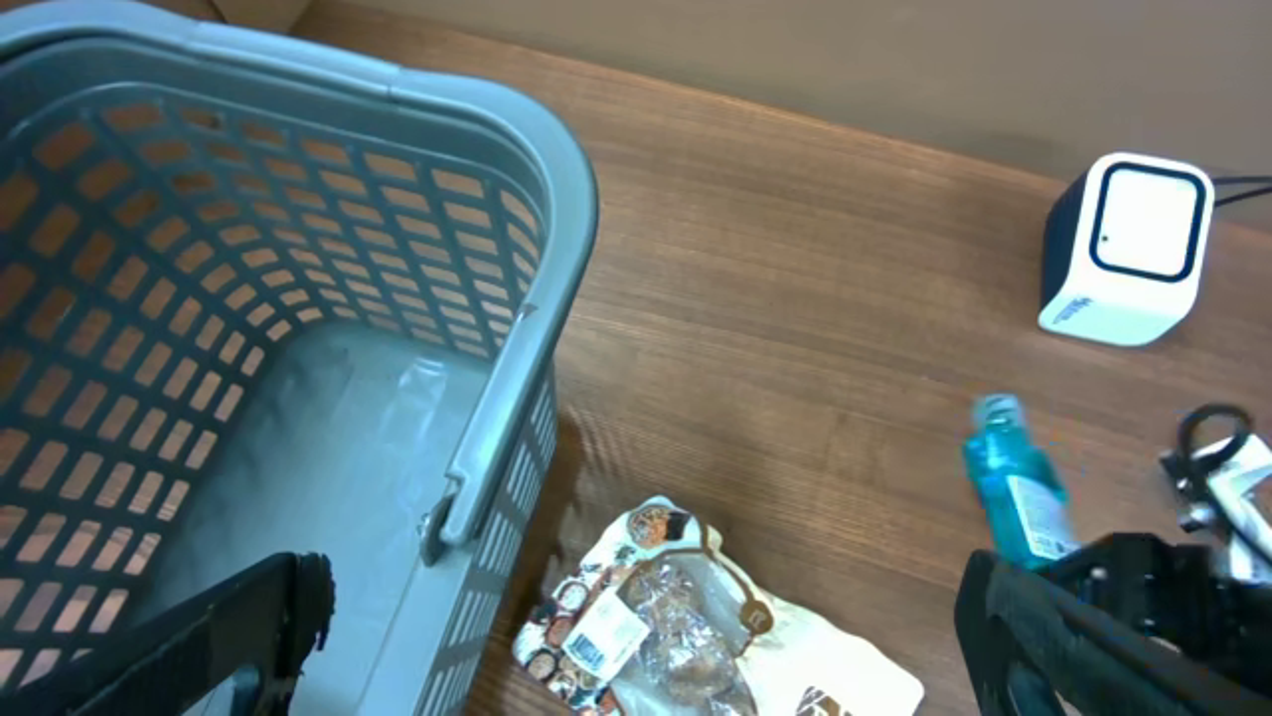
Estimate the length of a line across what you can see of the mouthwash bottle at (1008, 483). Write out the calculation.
Actual size ~ 5.3 cm
Endpoints: (978, 495), (1050, 467)
Size in pixels = sqrt((1050 - 978)**2 + (495 - 467)**2) = 77 px
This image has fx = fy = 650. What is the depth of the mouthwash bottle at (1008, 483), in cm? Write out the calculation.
Depth = focal length * actual size / size in pixels = 650 * 5.3 / 77 = 44.7 cm
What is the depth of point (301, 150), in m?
0.318
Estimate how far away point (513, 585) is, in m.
0.453
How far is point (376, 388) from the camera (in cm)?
49.0
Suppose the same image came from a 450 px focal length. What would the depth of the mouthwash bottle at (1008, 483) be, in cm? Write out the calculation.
Depth = focal length * actual size / size in pixels = 450 * 5.3 / 77 = 31.0 cm
